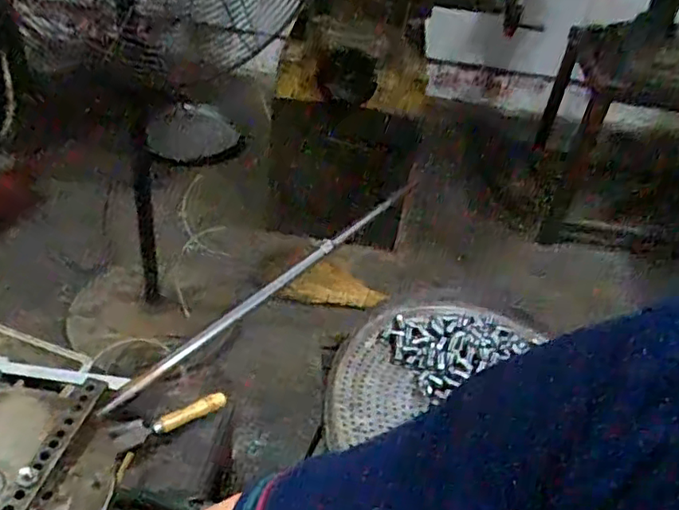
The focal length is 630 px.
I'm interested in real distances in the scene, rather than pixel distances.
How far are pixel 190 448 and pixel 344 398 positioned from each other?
218 mm

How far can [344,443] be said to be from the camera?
2.621 ft

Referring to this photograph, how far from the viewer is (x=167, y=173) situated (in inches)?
61.15

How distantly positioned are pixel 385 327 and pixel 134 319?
1.207 m

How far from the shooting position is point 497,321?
3.120 feet

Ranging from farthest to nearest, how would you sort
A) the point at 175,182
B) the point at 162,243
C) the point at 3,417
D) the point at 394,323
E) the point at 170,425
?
the point at 162,243, the point at 175,182, the point at 394,323, the point at 170,425, the point at 3,417

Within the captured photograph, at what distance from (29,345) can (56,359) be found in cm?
4.1

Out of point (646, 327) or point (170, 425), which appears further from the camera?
point (170, 425)

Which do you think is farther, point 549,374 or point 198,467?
point 198,467

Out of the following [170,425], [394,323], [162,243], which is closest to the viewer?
[170,425]

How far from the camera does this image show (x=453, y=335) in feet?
3.034

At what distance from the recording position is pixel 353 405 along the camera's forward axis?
832 millimetres

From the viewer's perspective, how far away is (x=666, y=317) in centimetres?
24.4

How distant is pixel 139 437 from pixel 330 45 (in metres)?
0.451

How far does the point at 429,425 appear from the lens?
267 mm

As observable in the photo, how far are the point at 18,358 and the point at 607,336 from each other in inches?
26.56

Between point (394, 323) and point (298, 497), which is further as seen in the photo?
point (394, 323)

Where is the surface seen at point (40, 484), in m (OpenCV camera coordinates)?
(-0.229, 0.176, 0.487)

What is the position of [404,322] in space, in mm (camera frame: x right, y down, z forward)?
(95, 99, 930)

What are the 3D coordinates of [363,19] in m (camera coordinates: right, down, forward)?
(0.018, -0.177, 0.478)

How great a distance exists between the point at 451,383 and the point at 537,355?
2.072ft

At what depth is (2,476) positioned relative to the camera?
499 mm

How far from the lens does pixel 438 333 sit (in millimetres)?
924
